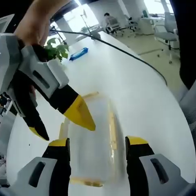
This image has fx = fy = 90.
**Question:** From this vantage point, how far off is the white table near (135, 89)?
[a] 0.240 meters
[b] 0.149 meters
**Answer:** a

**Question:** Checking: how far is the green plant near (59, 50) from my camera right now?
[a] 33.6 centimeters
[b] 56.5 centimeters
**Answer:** b

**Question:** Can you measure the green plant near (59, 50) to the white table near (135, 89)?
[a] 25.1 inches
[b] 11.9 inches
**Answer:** a

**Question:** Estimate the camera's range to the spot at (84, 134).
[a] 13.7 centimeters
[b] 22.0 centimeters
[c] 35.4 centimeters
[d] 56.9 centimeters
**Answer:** b

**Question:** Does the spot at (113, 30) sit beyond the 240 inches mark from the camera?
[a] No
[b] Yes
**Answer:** a

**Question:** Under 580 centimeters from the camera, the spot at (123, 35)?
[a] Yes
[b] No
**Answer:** a

